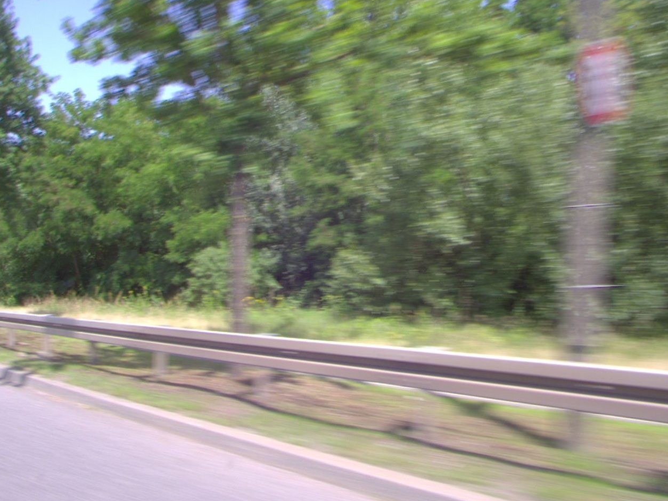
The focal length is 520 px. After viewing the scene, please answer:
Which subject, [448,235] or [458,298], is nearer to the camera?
[448,235]

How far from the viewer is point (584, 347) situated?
397 cm

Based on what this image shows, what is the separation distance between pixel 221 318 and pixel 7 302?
16.2 m

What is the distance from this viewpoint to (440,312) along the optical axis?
12.2 metres

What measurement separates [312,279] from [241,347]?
46.1 feet

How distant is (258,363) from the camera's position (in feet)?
16.9

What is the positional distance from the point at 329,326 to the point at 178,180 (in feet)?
38.5

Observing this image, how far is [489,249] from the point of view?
40.7ft

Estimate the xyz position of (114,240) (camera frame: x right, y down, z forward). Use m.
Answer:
(-9.83, -0.45, 22.95)

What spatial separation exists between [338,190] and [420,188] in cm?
708

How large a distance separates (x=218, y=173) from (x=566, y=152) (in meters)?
6.94

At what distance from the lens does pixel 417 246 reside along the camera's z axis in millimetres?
13800

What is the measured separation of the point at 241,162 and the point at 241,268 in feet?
4.18

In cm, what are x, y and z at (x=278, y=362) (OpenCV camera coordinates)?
(-54, 104, 501)

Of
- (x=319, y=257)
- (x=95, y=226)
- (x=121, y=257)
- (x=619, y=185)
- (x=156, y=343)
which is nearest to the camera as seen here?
(x=156, y=343)

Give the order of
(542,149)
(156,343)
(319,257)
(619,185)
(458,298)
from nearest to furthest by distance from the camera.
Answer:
(156,343) < (542,149) < (619,185) < (458,298) < (319,257)

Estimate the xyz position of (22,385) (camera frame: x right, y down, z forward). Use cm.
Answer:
(-455, 189, 735)

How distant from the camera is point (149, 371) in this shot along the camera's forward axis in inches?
293

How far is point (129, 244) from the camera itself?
77.5ft

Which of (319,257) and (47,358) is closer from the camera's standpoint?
(47,358)

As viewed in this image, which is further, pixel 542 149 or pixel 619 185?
pixel 619 185

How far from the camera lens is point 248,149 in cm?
660

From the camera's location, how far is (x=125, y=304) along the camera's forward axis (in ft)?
61.4
